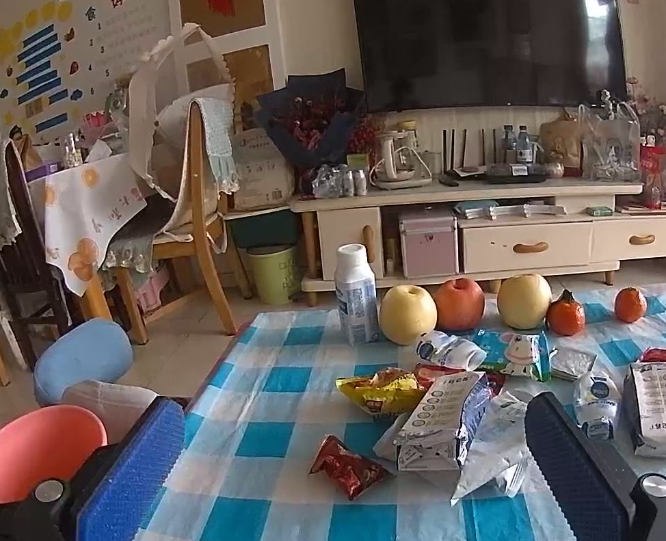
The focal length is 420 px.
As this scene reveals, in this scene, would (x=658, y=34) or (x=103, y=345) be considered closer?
(x=103, y=345)

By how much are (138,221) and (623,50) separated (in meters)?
2.29

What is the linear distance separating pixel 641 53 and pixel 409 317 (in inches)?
76.65

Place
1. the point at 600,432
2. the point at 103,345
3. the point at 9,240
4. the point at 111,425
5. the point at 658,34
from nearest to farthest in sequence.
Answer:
the point at 600,432 → the point at 111,425 → the point at 103,345 → the point at 9,240 → the point at 658,34

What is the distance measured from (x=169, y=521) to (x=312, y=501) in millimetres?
137

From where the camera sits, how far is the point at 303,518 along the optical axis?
0.32 m

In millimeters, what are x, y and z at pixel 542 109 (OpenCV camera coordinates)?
(928, -733, 1623)

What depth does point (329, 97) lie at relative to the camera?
1.65m

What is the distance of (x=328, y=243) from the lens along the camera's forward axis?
1.66 meters

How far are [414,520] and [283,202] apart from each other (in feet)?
4.91

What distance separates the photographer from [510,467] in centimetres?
28.9

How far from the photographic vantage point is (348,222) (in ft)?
5.29

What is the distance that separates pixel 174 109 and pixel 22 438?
1515 millimetres

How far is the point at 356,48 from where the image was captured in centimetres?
164.5

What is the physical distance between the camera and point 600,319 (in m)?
0.54

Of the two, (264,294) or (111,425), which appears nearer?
(111,425)

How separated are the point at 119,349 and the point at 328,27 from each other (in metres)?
1.54

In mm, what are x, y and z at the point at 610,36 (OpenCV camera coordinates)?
(1235, -1080, 1384)

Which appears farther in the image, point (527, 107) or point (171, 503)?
point (527, 107)

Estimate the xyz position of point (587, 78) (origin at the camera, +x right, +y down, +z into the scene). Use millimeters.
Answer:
(1119, -871, 1486)

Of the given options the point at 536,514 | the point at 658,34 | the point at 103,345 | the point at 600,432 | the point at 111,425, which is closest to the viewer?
the point at 536,514

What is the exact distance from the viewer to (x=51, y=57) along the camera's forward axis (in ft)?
5.99

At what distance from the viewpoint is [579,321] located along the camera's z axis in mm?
504
